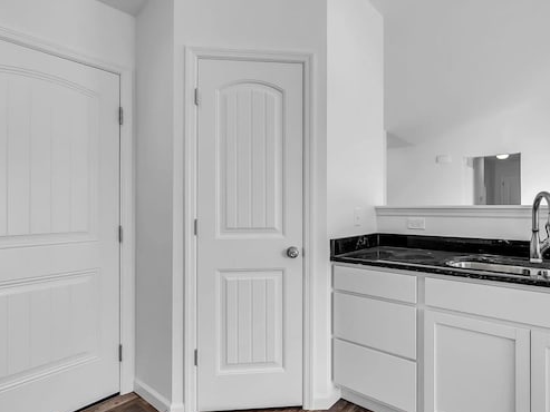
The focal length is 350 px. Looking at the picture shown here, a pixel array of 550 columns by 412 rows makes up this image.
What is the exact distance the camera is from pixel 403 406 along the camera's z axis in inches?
67.0

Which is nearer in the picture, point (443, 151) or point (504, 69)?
point (504, 69)

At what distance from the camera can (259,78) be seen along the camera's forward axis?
1.95 m

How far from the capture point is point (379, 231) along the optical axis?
2420 millimetres

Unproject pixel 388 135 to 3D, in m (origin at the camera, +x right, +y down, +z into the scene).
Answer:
(1.73, -1.07, 5.24)

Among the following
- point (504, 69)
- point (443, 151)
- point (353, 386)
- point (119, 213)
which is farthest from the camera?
point (443, 151)

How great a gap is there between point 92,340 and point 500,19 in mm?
3503

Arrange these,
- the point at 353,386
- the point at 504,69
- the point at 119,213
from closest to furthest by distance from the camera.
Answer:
the point at 353,386, the point at 119,213, the point at 504,69

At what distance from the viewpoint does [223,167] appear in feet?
6.42

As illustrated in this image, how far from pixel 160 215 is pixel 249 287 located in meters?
0.64

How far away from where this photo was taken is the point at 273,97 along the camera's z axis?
1962 mm

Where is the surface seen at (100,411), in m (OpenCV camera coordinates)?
(-0.96, 1.14, 2.06)

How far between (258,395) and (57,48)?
217 cm

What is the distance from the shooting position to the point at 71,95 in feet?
6.73

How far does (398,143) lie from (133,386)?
483 centimetres

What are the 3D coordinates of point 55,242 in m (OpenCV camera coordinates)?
(-1.18, 0.19, 2.01)

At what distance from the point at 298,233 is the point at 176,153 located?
2.58ft

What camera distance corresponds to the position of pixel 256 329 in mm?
1957

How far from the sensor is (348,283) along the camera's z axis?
6.23ft

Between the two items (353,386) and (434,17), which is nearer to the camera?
(353,386)

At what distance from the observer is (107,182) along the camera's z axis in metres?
2.20

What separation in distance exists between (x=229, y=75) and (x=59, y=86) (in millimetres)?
923

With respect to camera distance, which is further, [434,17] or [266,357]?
[434,17]
